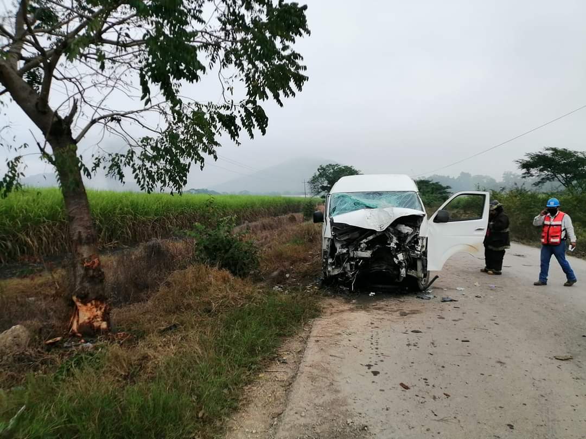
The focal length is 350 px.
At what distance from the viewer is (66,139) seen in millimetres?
3594

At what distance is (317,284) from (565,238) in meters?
4.64

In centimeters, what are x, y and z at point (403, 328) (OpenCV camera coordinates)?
(144, 142, 459)

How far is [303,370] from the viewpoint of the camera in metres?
3.43

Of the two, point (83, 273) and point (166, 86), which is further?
point (83, 273)

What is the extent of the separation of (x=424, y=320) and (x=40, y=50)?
5452 mm

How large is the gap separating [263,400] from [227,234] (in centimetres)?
418

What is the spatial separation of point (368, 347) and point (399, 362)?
0.45 meters

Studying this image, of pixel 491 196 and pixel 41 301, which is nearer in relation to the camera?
pixel 41 301

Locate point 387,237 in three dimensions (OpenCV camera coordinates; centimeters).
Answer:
(156, 30, 586)

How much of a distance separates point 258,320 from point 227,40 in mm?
3312

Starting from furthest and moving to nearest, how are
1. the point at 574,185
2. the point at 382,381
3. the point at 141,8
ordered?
the point at 574,185 → the point at 382,381 → the point at 141,8

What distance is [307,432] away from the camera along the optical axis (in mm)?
2523

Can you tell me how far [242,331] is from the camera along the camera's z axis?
161 inches

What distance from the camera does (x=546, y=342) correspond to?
161 inches

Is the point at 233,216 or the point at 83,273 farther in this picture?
the point at 233,216

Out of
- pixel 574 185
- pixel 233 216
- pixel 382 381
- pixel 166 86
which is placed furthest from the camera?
pixel 574 185

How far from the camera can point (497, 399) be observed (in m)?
2.92

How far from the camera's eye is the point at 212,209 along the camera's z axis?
7.64 m

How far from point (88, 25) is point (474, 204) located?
61.0 feet

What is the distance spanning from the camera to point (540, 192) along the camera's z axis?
62.8 feet

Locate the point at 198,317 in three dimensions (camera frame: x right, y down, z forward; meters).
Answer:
(-1.19, 1.24, 4.46)

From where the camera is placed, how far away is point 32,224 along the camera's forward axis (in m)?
7.96
